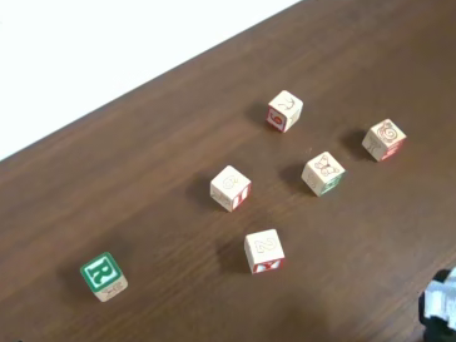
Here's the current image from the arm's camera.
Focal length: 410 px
Sliding the plain-looking pale block @ (x=231, y=184) over to the green-faced block @ (x=105, y=279) would move it in the image in this vertical direction: down.
Since the green-faced block @ (x=105, y=279) won't move, the plain-looking pale block @ (x=231, y=184) must go to the left in the image to meet it.
